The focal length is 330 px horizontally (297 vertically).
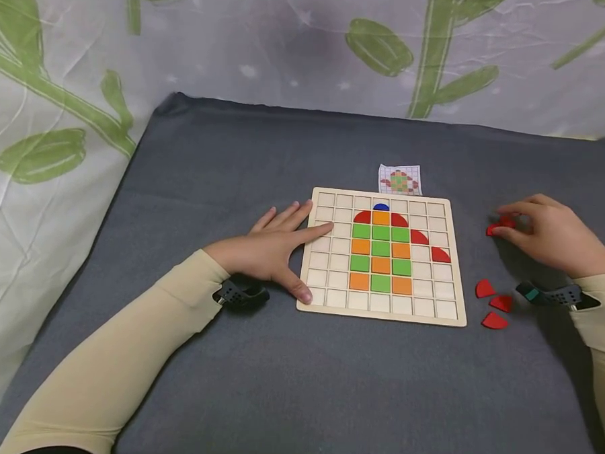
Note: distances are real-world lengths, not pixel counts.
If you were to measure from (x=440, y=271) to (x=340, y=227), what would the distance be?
15.9 centimetres

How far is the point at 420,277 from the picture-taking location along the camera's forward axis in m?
0.455

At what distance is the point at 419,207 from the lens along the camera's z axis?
1.707 ft

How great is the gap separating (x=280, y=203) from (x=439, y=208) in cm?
25.6

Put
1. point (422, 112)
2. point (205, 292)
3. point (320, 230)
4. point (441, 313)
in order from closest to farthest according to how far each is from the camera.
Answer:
point (205, 292)
point (441, 313)
point (320, 230)
point (422, 112)

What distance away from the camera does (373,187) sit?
0.541 m

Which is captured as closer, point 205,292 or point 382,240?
point 205,292

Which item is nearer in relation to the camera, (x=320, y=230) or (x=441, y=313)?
(x=441, y=313)

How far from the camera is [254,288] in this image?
0.415 m

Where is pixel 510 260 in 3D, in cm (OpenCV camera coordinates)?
(29.9, 5.3, 46.2)

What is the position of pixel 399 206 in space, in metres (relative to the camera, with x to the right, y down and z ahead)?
(0.156, -0.036, 0.519)

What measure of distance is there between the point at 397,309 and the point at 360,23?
42.5cm

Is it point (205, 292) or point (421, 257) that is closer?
point (205, 292)

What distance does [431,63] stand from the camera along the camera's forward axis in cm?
48.5

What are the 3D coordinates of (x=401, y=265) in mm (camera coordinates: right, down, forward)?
(141, 62, 463)

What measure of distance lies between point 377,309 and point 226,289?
0.652 feet

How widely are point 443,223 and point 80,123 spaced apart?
1.684 feet

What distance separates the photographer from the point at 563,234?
1.273 ft

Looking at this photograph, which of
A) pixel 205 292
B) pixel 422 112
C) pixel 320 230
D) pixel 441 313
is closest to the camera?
pixel 205 292

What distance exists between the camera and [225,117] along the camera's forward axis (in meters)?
0.628

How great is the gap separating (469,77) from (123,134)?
552 mm

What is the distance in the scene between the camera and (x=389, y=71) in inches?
19.75

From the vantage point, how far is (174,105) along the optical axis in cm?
64.1
